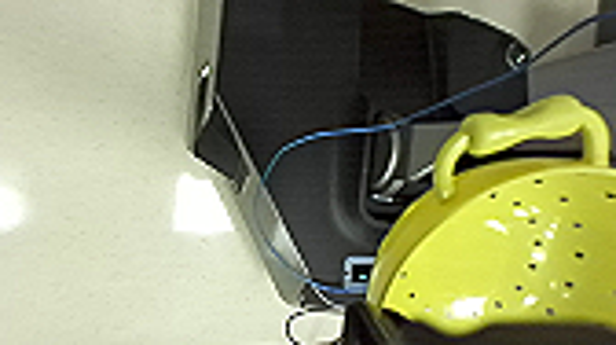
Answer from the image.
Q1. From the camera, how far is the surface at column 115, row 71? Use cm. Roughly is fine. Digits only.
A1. 69

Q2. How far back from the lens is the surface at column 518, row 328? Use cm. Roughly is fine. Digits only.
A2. 10

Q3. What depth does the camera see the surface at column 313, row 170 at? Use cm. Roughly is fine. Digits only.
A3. 49

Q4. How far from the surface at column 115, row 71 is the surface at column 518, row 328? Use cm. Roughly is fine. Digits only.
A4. 80

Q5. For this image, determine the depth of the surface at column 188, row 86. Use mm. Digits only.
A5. 735

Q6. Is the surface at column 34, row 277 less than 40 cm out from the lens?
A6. no

